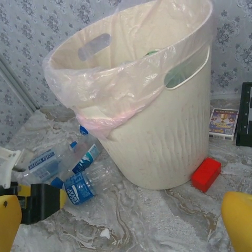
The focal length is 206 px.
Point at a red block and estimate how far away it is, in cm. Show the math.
Location: (206, 174)
Opposite edges: (195, 187), (216, 160)
Span in pixels = √((216 - 195)² + (187 - 160)²) = 34 px
Physical span ≈ 6.8 cm
Distance from the camera = focal length · physical span / span in pixels = 206 · 6.8 / 34 = 41.2 cm
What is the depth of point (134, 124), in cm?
28.8
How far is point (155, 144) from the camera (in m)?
0.324
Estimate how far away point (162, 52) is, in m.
0.222
